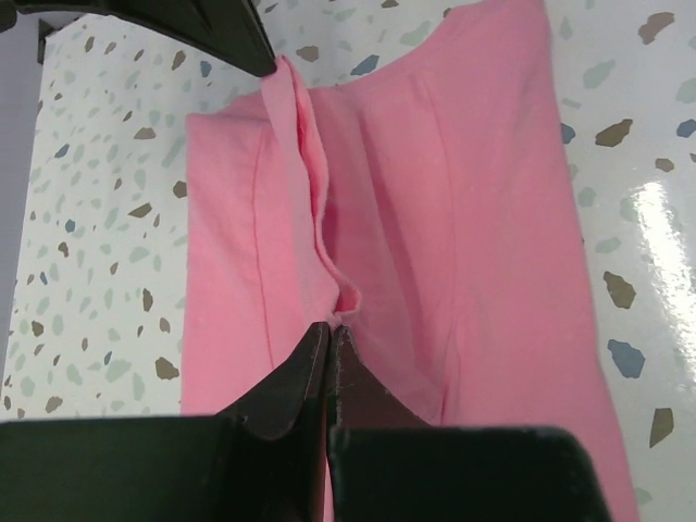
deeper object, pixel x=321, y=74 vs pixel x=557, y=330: pixel x=321, y=74
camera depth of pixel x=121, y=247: 0.35 meters
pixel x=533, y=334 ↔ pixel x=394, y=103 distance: 0.17 meters
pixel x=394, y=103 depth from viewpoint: 0.28 meters
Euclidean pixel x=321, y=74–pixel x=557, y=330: 0.23 meters
